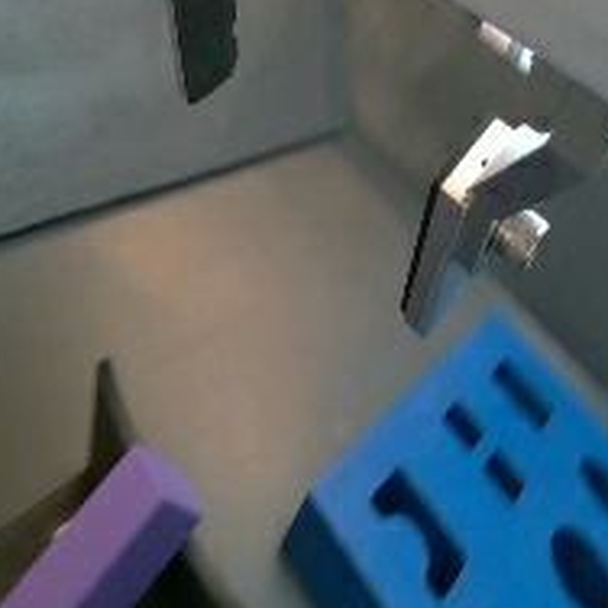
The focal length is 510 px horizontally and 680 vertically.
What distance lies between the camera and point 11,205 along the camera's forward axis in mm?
339

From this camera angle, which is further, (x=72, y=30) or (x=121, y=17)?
(x=121, y=17)

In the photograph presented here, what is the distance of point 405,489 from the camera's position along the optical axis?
0.975 ft

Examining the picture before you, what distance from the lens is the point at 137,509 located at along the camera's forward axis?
0.172 m

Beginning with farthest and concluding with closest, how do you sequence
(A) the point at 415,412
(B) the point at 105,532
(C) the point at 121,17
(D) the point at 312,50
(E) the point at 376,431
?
1. (D) the point at 312,50
2. (C) the point at 121,17
3. (A) the point at 415,412
4. (E) the point at 376,431
5. (B) the point at 105,532

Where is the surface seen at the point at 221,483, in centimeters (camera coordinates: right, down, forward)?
(-5.0, 8.1, 30.5)

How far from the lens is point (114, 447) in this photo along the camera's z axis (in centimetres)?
23.9

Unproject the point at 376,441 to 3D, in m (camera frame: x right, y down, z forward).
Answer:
(0.042, 0.060, 0.299)

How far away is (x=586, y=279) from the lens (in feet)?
1.619

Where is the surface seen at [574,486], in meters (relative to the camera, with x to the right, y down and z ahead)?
(0.176, 0.089, 0.339)

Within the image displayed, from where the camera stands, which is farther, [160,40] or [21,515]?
[160,40]

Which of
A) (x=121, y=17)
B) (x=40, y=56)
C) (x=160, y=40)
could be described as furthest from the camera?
(x=160, y=40)

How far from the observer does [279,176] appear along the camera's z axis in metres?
0.507

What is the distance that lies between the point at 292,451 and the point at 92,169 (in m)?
0.222

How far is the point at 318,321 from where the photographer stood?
0.413 m

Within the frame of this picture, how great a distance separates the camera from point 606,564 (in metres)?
0.313

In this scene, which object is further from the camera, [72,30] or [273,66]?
[273,66]

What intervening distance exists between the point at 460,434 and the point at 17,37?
0.374 m

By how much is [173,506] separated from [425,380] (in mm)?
206

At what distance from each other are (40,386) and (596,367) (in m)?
0.483

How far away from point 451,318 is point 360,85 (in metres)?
0.247

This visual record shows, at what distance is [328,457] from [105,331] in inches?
6.39

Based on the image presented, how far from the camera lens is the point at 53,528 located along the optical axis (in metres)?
0.249
